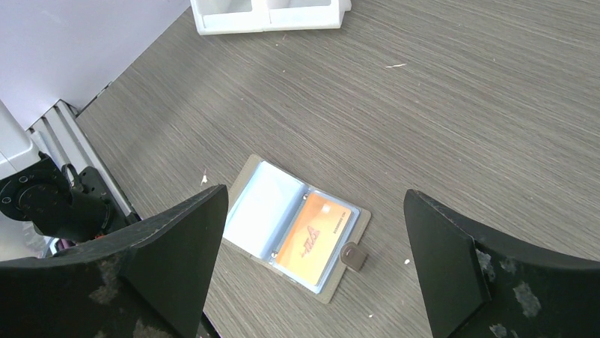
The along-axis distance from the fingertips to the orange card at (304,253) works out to six centimetres.
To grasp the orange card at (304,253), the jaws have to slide left.
